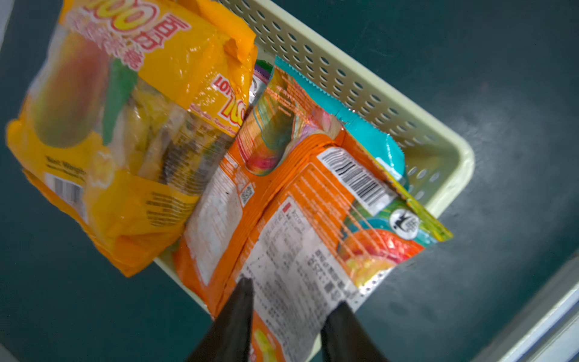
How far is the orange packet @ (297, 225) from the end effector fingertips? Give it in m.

around 0.031 m

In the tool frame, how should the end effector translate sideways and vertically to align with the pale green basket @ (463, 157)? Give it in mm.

107 mm right and 42 mm up

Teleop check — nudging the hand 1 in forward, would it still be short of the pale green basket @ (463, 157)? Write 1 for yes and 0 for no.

1

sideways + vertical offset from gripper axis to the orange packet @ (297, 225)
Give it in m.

0.005 m right and 0.030 m up

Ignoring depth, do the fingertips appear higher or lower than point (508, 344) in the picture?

higher

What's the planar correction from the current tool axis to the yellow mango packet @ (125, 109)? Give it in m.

0.090 m left and 0.068 m up

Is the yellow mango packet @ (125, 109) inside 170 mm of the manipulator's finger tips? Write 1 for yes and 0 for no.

1

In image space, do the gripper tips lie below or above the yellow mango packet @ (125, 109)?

below

